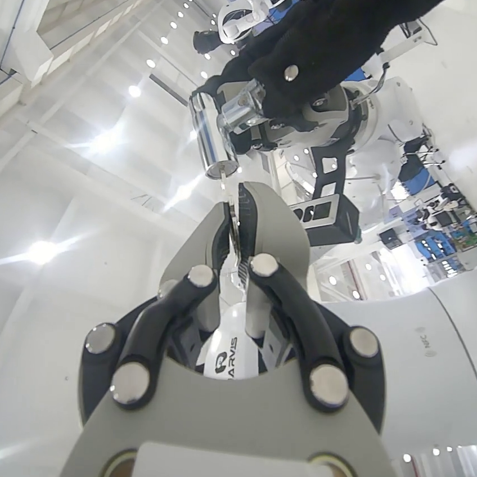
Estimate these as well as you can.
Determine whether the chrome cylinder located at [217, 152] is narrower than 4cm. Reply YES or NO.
YES
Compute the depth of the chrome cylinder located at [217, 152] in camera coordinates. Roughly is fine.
15cm
